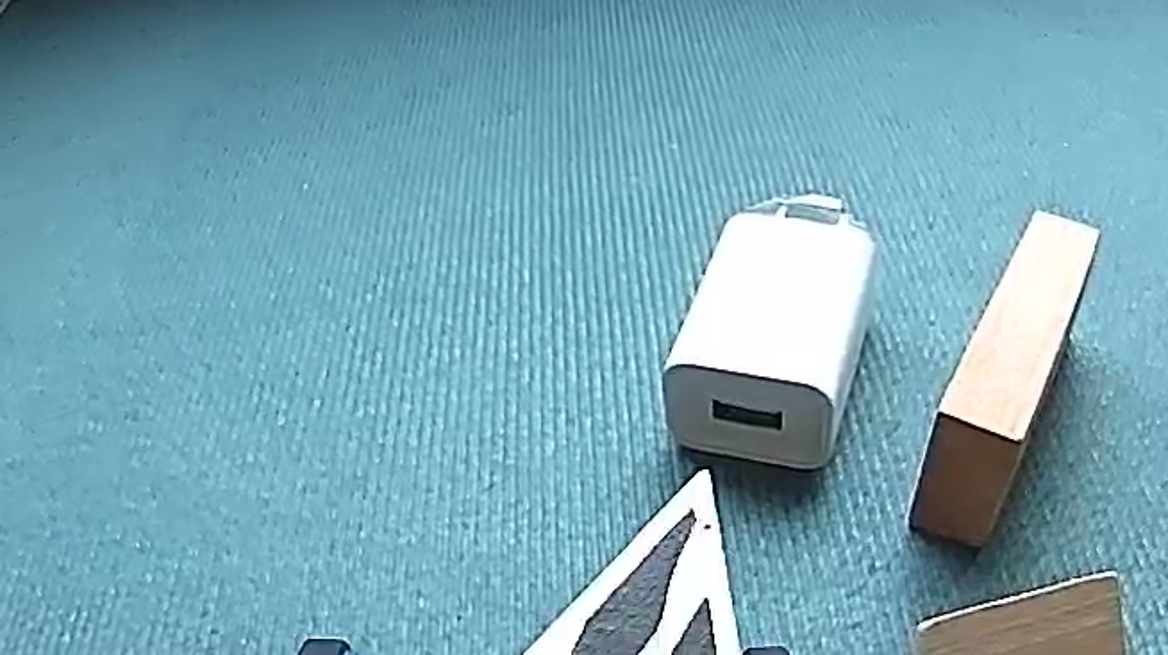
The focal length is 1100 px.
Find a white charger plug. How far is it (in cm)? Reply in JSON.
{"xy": [759, 373], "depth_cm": 17.3}
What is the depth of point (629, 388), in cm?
20.4
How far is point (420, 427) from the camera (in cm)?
20.4
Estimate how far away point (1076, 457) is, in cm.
17.7
